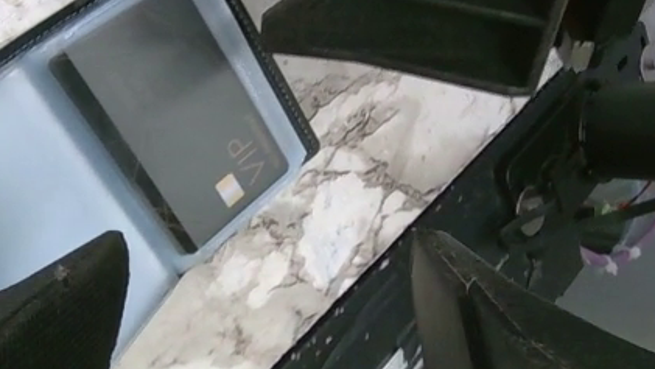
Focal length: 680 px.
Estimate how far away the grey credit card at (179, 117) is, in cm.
24.9
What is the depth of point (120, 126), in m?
0.23
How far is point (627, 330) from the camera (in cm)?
51.2
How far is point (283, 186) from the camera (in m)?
0.27
